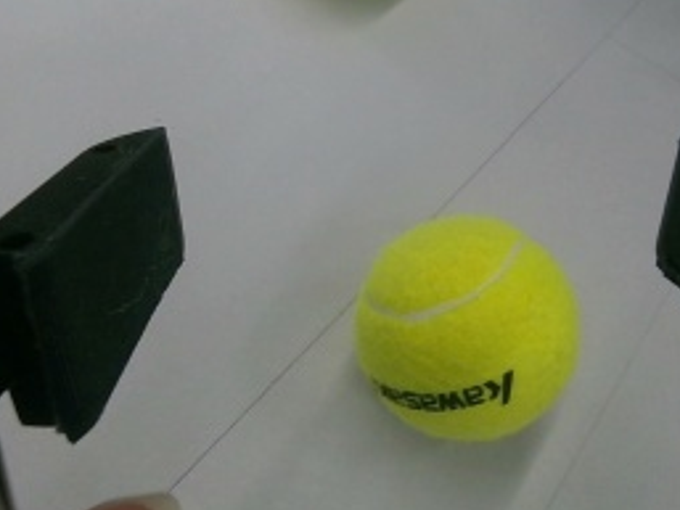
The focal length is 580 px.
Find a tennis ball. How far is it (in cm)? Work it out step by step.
Position in the image: (467, 307)
Edges: (467, 218), (467, 439)
Apparent size = 439 - 218 = 221 px
Physical size ≈ 6.1 cm
Depth = focal length * physical size / apparent size = 580 * 6.1 / 221 = 16.0 cm
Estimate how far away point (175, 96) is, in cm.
24.7
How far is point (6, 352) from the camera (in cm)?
6.7
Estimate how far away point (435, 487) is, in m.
0.178
